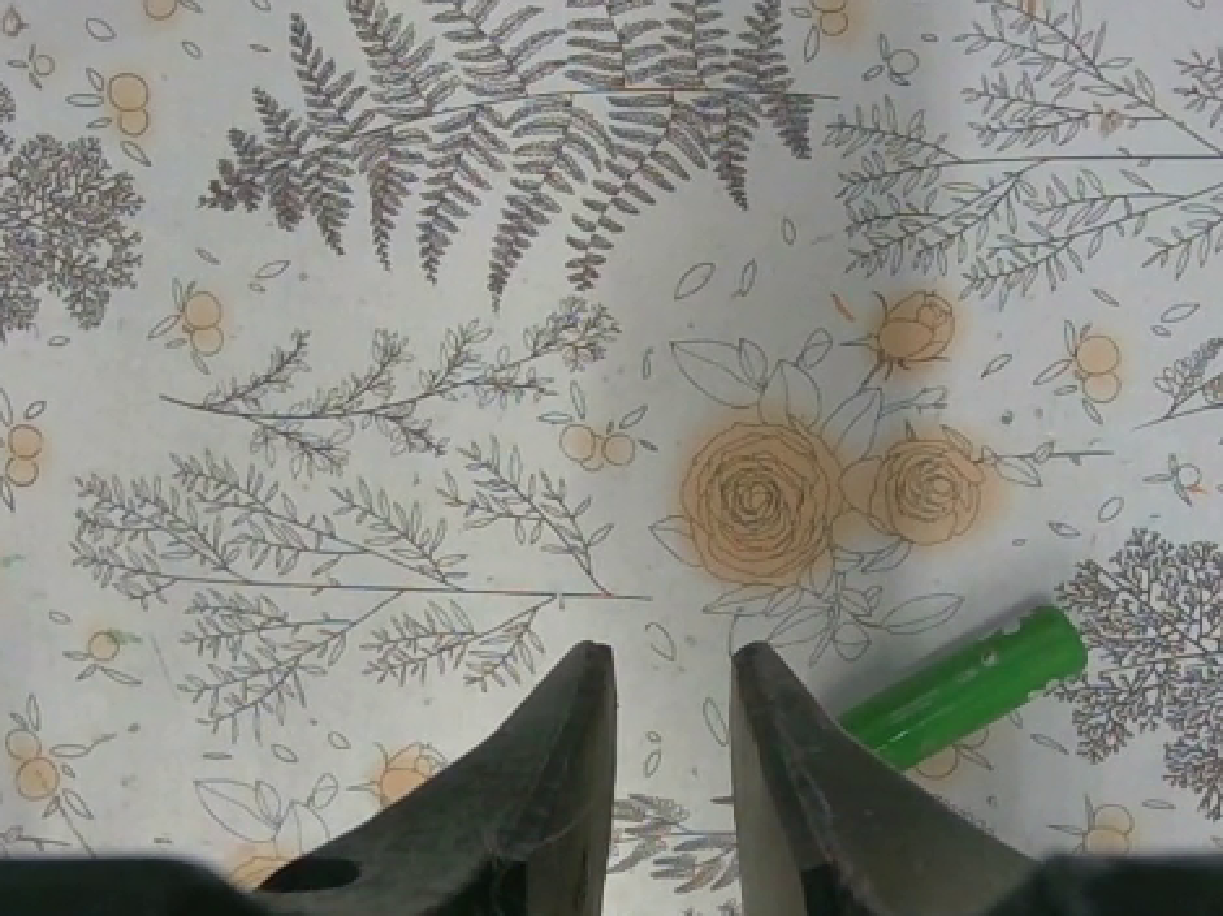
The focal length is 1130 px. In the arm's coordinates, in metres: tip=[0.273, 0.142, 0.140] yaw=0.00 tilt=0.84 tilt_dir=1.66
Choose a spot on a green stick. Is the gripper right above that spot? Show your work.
Green stick: pixel (964, 680)
Where the gripper would land: (729, 580)
Offset right in the image ≈ 0.056 m
Offset up in the image ≈ -0.023 m
Image right, in the arm's axes = (cos(yaw), sin(yaw)) = (cos(0.00), sin(0.00)) = (1.000, 0.000)
Image up, in the arm's axes = (-sin(yaw), cos(yaw)) = (0.000, 1.000)
Move = offset right × image right + offset up × image up = 0.056 × (1.000, 0.000) + (-0.023) × (0.000, 1.000) = (0.056, -0.023) m
Target = tip + move = (0.273, 0.142) + (0.056, -0.023) = (0.329, 0.119) m
Distance to move = √(0.056² + (-0.023)²) = 0.061 m
Lined up (within 0.02 m)? 0.061 ≥ 0.02, so no
